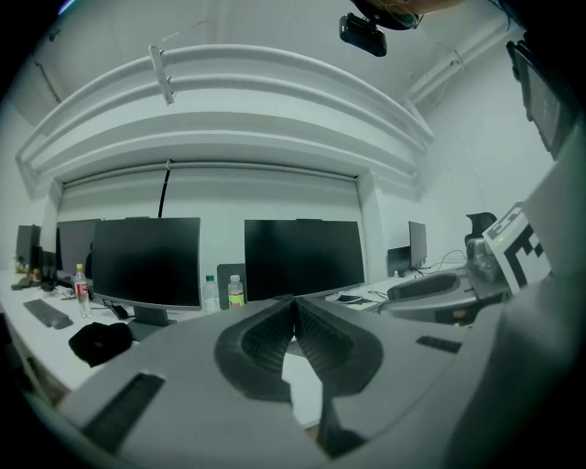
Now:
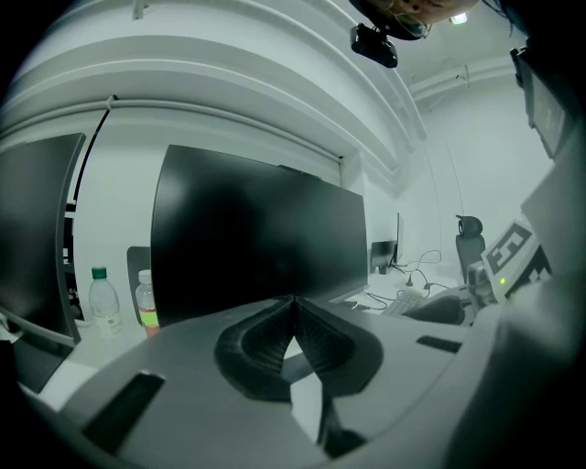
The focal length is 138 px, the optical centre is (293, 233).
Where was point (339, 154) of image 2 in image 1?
[354, 174]
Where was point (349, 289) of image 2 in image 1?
[346, 284]
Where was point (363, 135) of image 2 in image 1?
[373, 152]
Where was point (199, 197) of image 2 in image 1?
[263, 242]
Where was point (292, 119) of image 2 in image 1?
[308, 159]
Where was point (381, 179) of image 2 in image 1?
[398, 188]
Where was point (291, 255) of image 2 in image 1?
[306, 264]
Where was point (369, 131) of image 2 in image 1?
[377, 148]
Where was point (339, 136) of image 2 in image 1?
[349, 163]
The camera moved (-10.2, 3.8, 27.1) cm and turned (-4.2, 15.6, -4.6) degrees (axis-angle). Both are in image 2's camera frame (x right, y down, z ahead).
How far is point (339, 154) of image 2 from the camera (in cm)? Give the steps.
Match in image 1: (354, 174)
Lens distortion: too large to triangulate
Depth ≈ 107.7 cm
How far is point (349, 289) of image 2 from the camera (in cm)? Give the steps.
Match in image 1: (346, 284)
Lens distortion: small
With the camera's turn undone = (346, 284) rotated by (4.2, -15.6, 4.6) degrees = (302, 272)
Disparity in x = 302 - 349 = -47 px
Pixels from centre = 302 - 293 = 9 px
Depth = (focal length · move right - pixels from centre · move ahead) / disparity = (138 · (-10.2) - 9 · 27.1) / (-47) = (-1407.6 - 243.9) / (-47) = -1651.5 / (-47) = 35.1 cm
